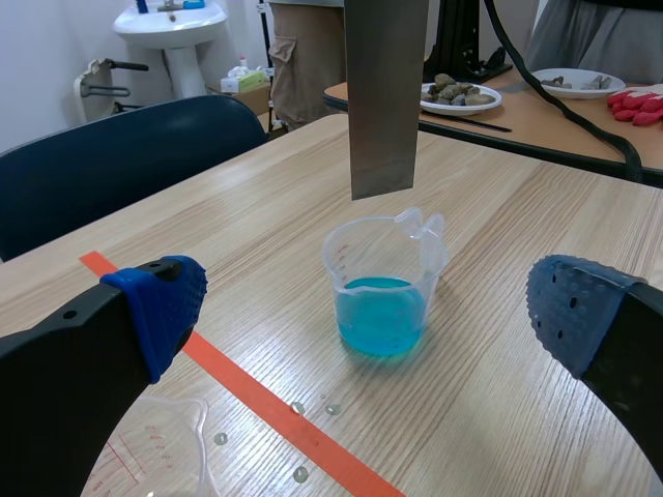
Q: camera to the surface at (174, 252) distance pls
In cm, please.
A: 47.0 centimeters
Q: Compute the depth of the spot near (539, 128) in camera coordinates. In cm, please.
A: 69.6 centimeters
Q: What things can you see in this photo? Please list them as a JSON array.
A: ["clear measuring cup with blue liquid", "another clear cup with red markings", "wooden table", "orange-red tape strip", "clear droplets", "gripper fingers with blue tips", "metal plate hanging down", "dark chair", "white sink", "plates with stone-like pieces", "red and white gloves", "black cable", "tissue box"]
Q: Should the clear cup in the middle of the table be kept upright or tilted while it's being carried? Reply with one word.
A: Upright
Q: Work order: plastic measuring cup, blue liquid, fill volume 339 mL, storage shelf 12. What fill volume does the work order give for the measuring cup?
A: The work order gives a fill volume of 339 mL.
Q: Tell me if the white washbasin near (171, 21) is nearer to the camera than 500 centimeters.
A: yes
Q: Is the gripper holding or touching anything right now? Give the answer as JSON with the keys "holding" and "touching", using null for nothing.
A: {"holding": null, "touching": null}
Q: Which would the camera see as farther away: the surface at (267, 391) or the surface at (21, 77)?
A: the surface at (21, 77)
